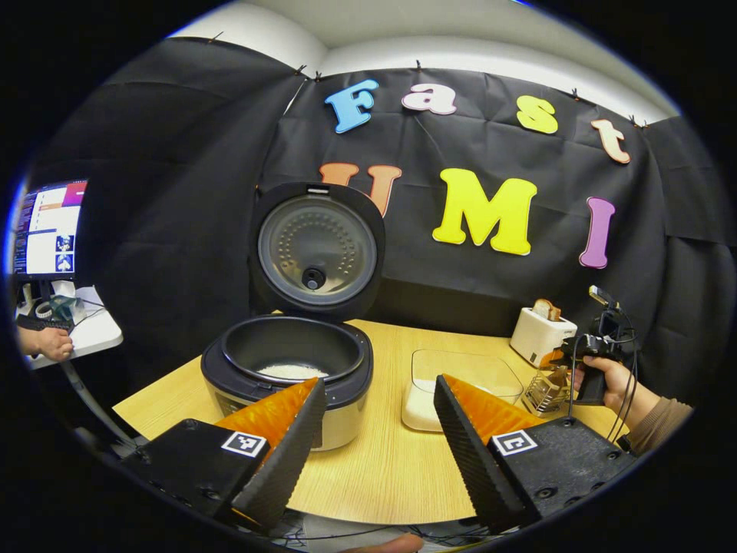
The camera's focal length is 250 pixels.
what is distance of the spot at (502, 299) to the camera
In cm, please.
Its depth is about 71.7 centimeters.
What's the 3D distance the spot at (550, 190) to the spot at (289, 110) (cm)?
Around 115.5 centimeters.
Please tell me the depth of the spot at (395, 302) as seen from the camera. In cm, please.
Roughly 80.9 centimeters from the viewpoint.
What is the depth value of the spot at (350, 407) (cm)?
Depth: 20.7 centimeters.
